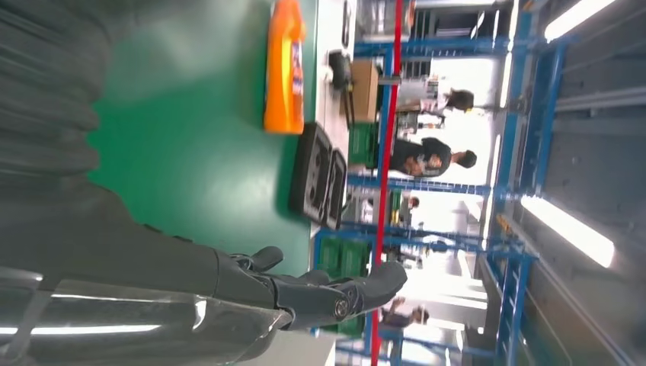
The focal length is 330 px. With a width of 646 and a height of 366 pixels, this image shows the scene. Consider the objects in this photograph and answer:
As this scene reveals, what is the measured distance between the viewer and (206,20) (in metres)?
0.478

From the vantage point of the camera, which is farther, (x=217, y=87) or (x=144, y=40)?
(x=217, y=87)

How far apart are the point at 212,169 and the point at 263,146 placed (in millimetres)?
189

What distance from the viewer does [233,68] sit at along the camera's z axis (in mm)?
565

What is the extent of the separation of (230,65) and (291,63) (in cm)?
13.9

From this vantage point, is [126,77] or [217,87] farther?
[217,87]

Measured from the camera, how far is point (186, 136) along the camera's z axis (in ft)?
1.561

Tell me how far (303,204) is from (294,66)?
364 millimetres

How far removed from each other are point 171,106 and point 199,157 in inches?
3.81

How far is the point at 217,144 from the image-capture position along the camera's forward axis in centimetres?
55.6

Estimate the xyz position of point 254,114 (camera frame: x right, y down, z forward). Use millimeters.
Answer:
(-136, -145, 659)

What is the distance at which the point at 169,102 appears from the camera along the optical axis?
0.433 m

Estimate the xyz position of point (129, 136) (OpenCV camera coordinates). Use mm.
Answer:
(-224, -59, 379)

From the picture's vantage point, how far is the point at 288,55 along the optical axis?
644mm

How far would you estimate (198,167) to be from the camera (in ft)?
1.682

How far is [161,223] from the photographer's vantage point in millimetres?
453

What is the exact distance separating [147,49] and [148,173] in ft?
0.494

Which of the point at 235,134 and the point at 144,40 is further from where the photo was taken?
the point at 235,134

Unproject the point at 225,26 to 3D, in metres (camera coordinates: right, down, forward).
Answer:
(-0.156, -0.261, 0.530)

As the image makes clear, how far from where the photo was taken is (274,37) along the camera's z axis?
64.0 centimetres

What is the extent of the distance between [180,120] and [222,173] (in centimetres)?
14.0
